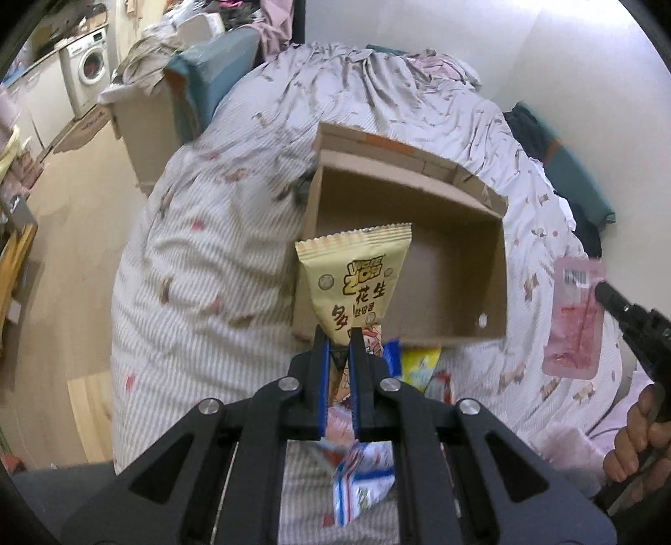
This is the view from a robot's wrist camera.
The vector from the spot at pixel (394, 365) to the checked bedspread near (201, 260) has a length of 28.2 cm.
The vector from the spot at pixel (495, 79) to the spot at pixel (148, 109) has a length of 197.3 cm.
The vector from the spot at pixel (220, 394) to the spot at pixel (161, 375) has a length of 8.0 cm.
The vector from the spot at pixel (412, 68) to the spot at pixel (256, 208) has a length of 121.9 cm.
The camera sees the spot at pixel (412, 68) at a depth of 98.3 cm.
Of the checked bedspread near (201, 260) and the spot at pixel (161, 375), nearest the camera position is the spot at pixel (161, 375).
